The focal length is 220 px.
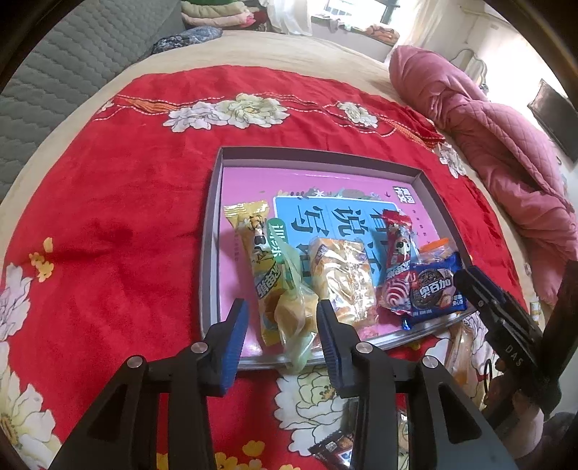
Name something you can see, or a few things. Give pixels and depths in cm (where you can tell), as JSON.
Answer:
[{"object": "green see-through bag", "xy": [289, 282]}, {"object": "pink quilt", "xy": [506, 145]}, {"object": "grey tray", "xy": [213, 231], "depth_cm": 19.1}, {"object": "dark wrapper", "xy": [332, 448]}, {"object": "blue cookie pack", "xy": [434, 289], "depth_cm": 17.5}, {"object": "golden pastry pack", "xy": [343, 275], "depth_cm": 17.0}]

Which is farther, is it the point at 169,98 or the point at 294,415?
the point at 169,98

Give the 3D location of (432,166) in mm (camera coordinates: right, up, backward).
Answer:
(295, 162, -351)

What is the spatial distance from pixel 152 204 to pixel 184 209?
37 millimetres

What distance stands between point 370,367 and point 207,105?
416mm

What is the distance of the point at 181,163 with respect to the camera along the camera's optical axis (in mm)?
234

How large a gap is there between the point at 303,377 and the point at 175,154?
28.1cm

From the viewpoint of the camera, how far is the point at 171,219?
19.5 cm

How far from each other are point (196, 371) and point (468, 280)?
0.205 metres

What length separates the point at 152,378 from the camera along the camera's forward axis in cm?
6.0

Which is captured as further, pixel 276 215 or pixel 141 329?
pixel 276 215

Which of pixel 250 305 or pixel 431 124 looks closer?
pixel 250 305

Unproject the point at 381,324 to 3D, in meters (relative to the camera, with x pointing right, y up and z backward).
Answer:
(0.089, -0.070, -0.182)

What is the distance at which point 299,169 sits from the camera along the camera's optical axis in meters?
0.268

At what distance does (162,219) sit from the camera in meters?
0.192

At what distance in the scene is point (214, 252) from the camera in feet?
0.611

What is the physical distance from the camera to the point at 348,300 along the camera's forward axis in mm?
159

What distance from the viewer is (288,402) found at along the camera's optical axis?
0.454 ft
